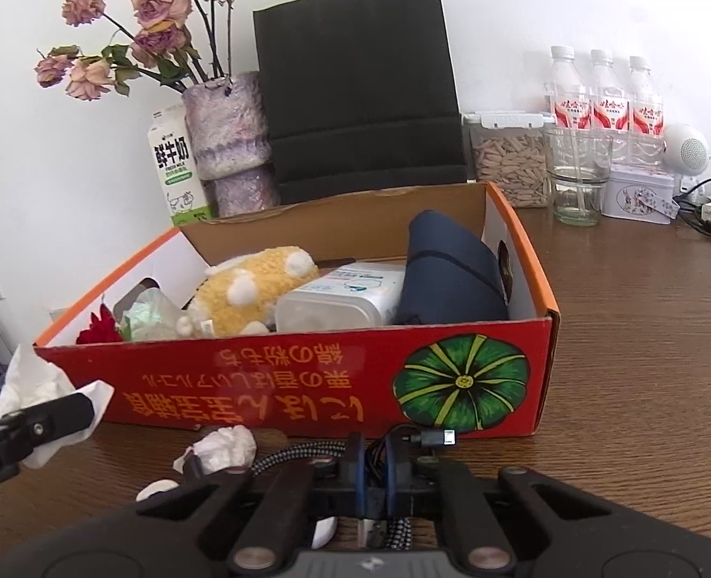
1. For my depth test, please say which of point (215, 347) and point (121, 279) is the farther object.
Point (121, 279) is the more distant one.
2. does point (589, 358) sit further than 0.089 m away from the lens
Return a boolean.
true
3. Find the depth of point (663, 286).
0.276 m from the camera.
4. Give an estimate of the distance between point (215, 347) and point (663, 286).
I'd say 0.351 m.
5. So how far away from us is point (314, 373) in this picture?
Looks like 0.175 m.
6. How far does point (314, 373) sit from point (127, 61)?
I'd say 0.615 m.
